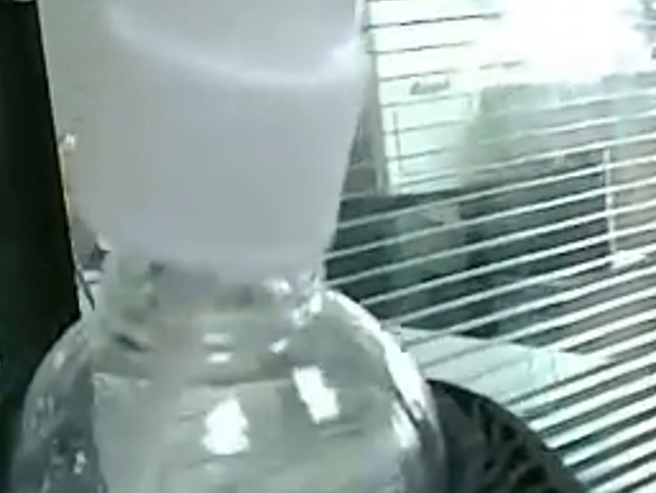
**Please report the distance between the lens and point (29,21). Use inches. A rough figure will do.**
31

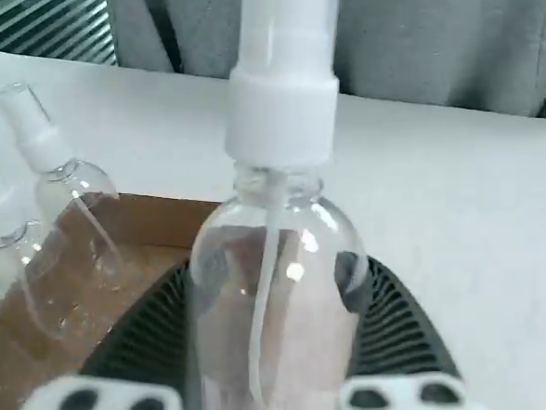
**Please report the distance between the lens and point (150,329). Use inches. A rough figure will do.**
4

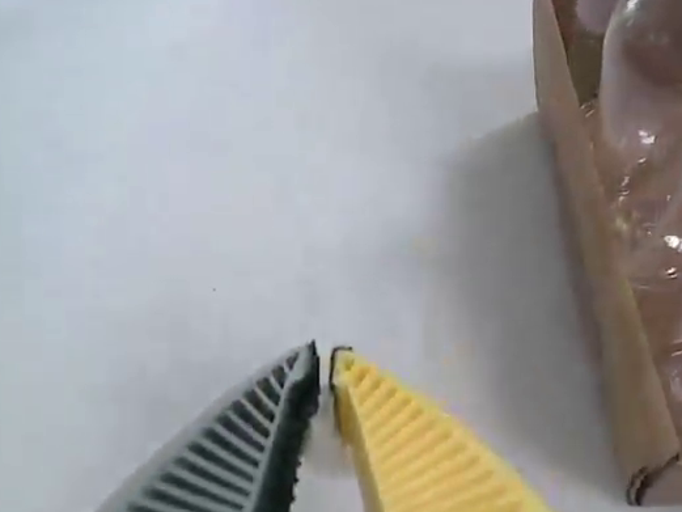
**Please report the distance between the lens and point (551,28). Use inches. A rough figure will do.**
8

